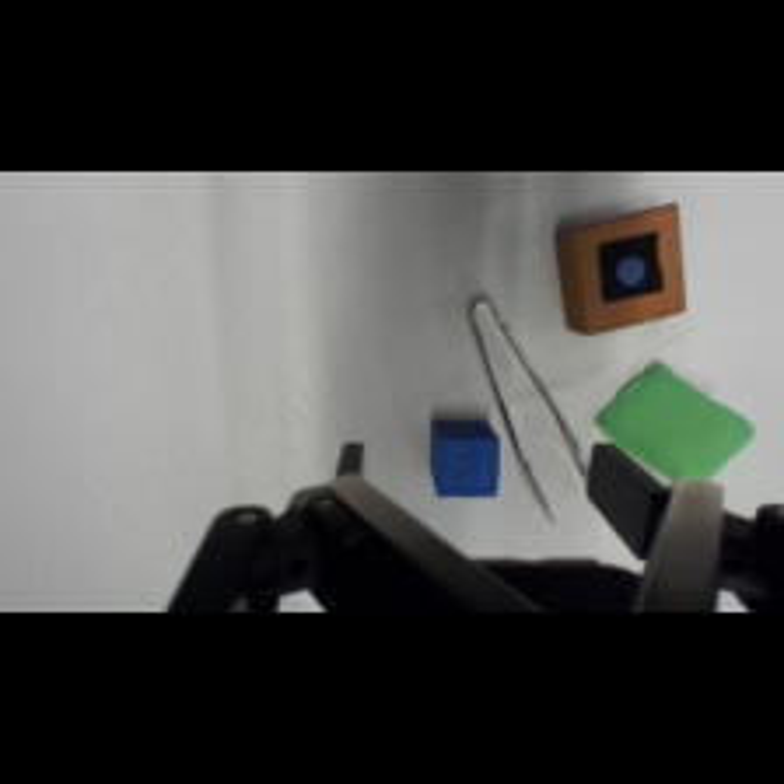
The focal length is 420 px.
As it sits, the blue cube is 49 mm tall.
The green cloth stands 46 mm high.
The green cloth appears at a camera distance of 400 mm.
